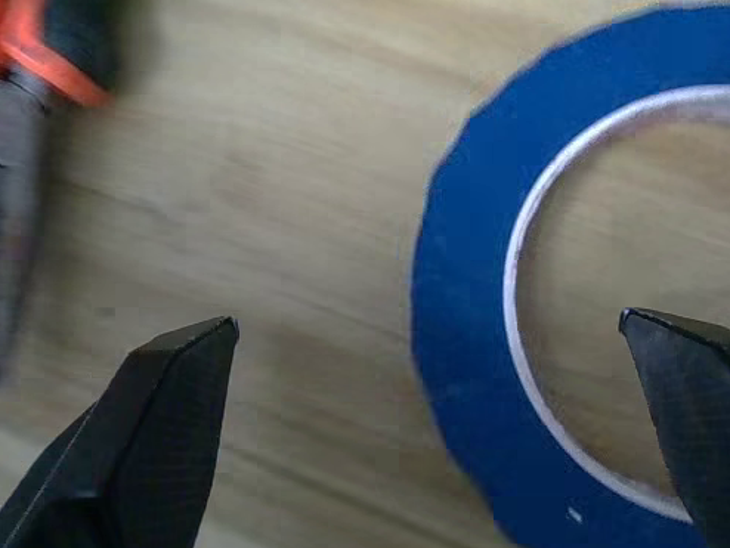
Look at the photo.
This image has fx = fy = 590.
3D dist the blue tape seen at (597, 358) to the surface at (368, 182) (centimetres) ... 5.6
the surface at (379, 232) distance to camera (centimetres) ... 11.6
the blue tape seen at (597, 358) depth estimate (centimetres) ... 10.9
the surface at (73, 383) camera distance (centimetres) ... 12.8
